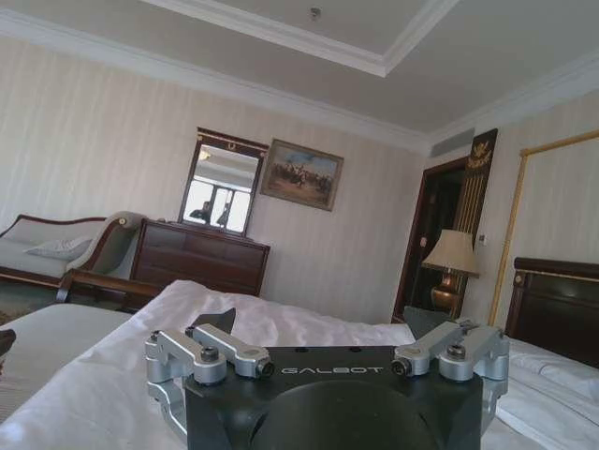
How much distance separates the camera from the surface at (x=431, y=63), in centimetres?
272.2 centimetres
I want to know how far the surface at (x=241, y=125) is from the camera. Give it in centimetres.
376.4 centimetres
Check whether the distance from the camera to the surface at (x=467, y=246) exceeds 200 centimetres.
yes
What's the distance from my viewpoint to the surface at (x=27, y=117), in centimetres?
338.9 centimetres
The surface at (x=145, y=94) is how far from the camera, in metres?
3.591 metres
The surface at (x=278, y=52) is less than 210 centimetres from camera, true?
no
